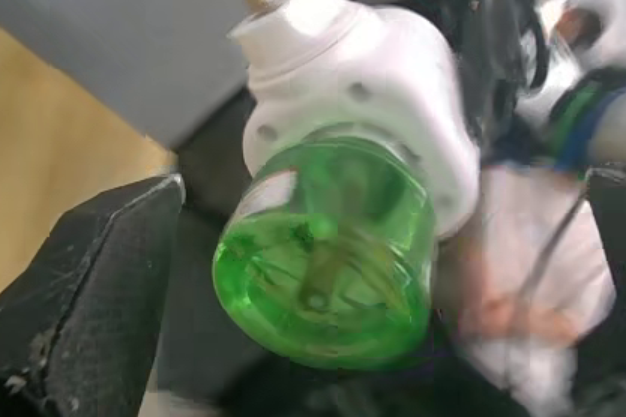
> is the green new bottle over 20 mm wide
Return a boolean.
true
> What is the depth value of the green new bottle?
The distance from the camera to the green new bottle is 104 mm.
